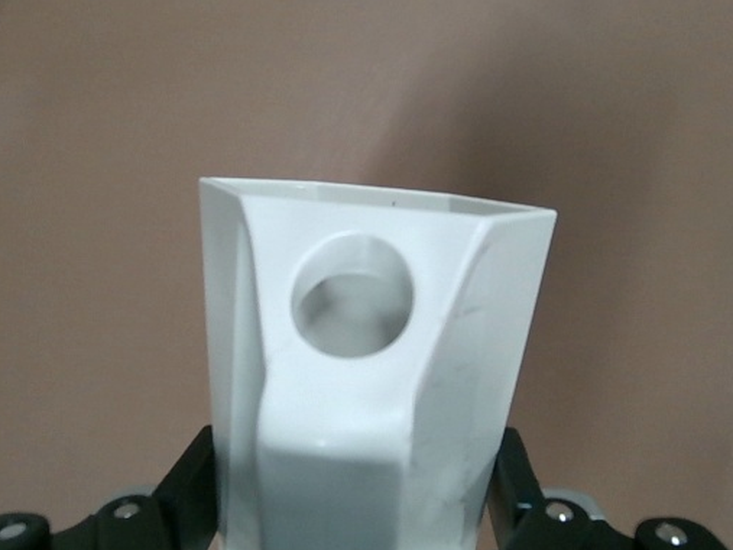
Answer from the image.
(1) Is the spot at pixel (294,539) out past 300 mm from the camera?
A: No
B: Yes
Solution: A
(2) Determine whether the cup @ (367,385) or the spot at pixel (75,280) is closer to the camera.
A: the spot at pixel (75,280)
B: the cup @ (367,385)
Solution: B
(3) Check which of the spot at pixel (327,0) and the spot at pixel (477,517) is farther from the camera.
A: the spot at pixel (477,517)
B: the spot at pixel (327,0)
Solution: B
(4) What's the range from the camera to the spot at pixel (70,106)?
A: 2376 mm
B: 517 mm
C: 241 mm
D: 1108 mm
Solution: B
(5) need distance the spot at pixel (323,398) to the cup @ (367,385)
Solution: 8 mm
(6) At what distance from the camera does the spot at pixel (349,217) appear?
A: 14 mm
B: 27 mm
C: 103 mm
D: 52 mm
Solution: C
